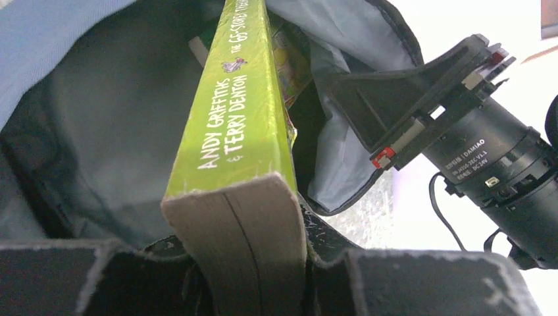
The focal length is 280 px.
Question: For the lime-green paperback book at pixel 240,112 and the point at 410,170, which is farther from the camera?
Answer: point at 410,170

Question: The point at 411,135 closer than 400 millimetres to the lens?
Answer: Yep

Question: What's the depth to the point at 22,197? Give it in mm. Number only.
Answer: 213

Question: From this vantage point, how far off is the point at 155,76? Give it in mm. Number only.
Answer: 281

Question: Is the gap between the camera and the point at 458,137 smaller than 300 millimetres?
Answer: Yep

Question: Relative to the camera, is the point at 57,231 farther off than the point at 451,43?
Answer: Nope

Question: distance the point at 57,231 and the lime-green paperback book at pixel 240,112
Give it in mm. Number only.
Answer: 250

